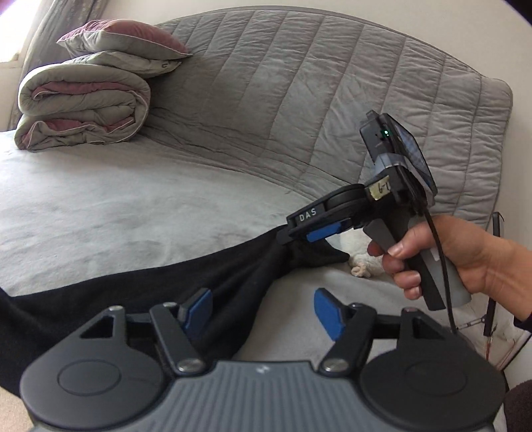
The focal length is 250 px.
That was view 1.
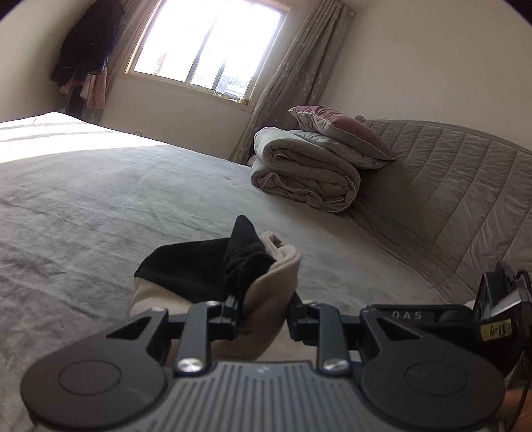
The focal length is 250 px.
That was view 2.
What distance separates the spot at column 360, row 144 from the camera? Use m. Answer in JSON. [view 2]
{"answer_m": 1.043}
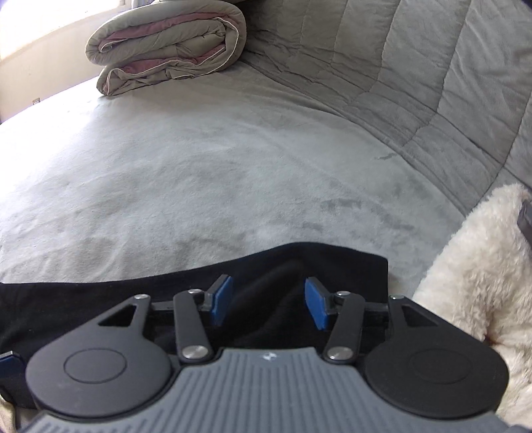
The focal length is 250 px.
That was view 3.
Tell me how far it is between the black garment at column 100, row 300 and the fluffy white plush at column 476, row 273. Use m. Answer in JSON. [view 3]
{"answer_m": 0.322}
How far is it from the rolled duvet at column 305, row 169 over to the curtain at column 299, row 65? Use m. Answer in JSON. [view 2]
{"answer_m": 1.777}
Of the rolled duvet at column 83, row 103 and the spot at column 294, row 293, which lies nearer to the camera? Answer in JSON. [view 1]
{"answer": "spot at column 294, row 293"}
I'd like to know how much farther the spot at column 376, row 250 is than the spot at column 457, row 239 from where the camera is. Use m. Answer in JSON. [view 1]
{"answer_m": 0.072}
